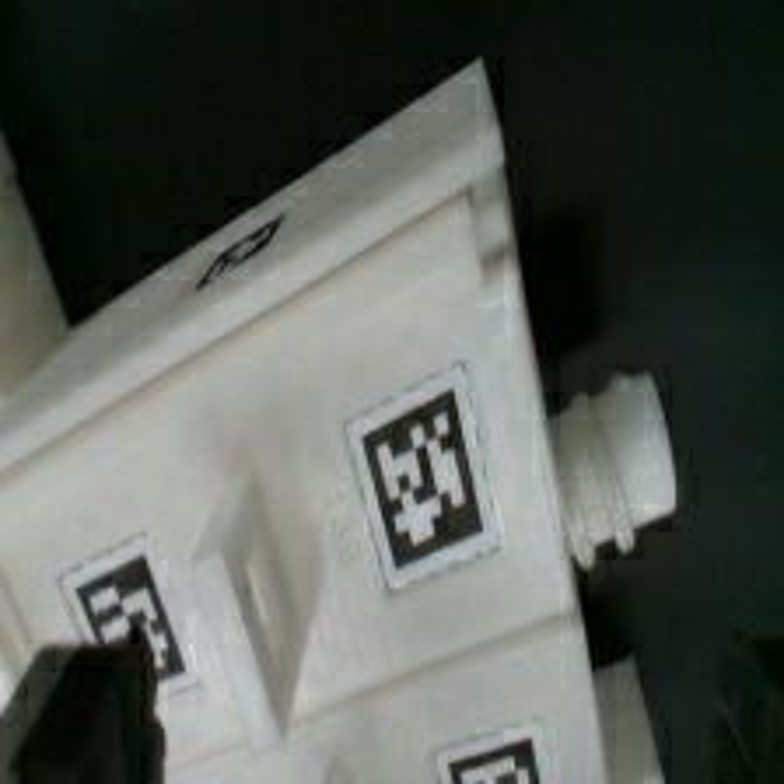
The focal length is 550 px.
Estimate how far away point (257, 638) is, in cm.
10.6
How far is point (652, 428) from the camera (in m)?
0.129
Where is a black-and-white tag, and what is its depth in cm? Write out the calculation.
Position in the image: (418, 456)
Edges: (366, 493), (481, 464)
Apparent span = √((481 − 366)² + (493 − 464)²) = 119 px
Physical span ≈ 2.4 cm
Distance = focal length × physical span / apparent span = 550 × 2.4 / 119 = 11.1 cm
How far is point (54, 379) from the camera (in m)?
0.130
